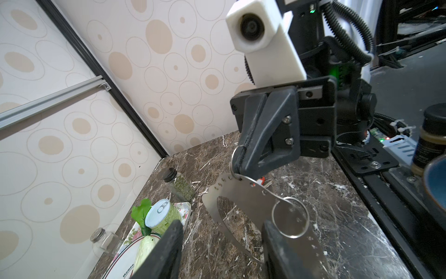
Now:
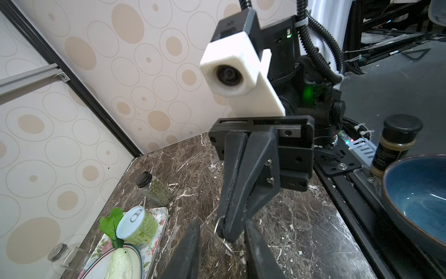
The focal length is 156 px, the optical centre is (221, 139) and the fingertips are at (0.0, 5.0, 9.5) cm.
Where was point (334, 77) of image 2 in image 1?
[363, 56]
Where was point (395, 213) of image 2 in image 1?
[441, 214]
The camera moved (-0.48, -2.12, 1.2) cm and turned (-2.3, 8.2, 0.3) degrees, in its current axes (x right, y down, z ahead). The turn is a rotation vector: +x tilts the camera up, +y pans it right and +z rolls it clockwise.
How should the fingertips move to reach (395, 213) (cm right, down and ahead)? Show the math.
Match in image 1: (441, 214)
Lens distortion: small
Corrected for the turn = (441, 214) rotated by (2.3, -8.2, -0.3) degrees = (383, 194)
Shift in y = 194 - 213 = -19 px
Pixels from centre = 194 - 139 = 55 px
Depth = (focal length × move down - pixels from centre × move ahead) / shift = (156 × (-2.12) - 55 × 1.2) / (-19) = (-330.72 - 66) / (-19) = -396.72 / (-19) = 20.9 cm
Right of the camera ≈ 23.4 cm
Down from the camera ≈ 9.3 cm
Offset = (right, down, depth) - fingertips = (23.4, 9.3, 20.9) - (0.0, 5.0, 9.5) = (23.4, 4.3, 11.4) cm
Would closing now pinch that exact spot? no
